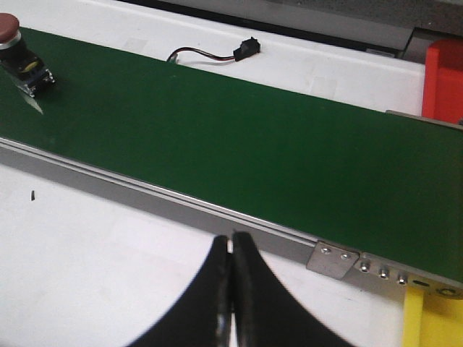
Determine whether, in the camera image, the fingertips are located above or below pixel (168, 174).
In the camera image, the fingertips are below pixel (168, 174).
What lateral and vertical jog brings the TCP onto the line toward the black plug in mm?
Move the gripper 23 millimetres right and 50 millimetres up.
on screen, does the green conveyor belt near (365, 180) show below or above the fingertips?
In the image, the green conveyor belt near (365, 180) is above the fingertips.
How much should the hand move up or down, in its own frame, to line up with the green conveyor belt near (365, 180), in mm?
In gripper coordinates, the vertical correction needed to align with the green conveyor belt near (365, 180) is 51 millimetres down.
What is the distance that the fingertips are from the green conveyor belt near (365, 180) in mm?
That's about 229 millimetres.
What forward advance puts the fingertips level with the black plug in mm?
424 millimetres in the pointing direction.
